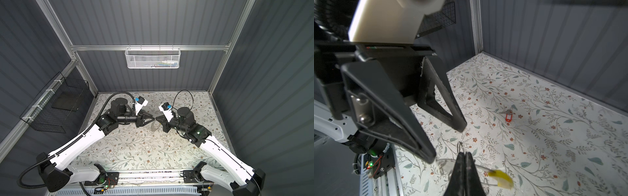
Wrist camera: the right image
axial distance tip to the keys at [509, 115]	12.0 inches
the keys at [509, 115] horizontal offset from tool tip	7.2 inches to the right
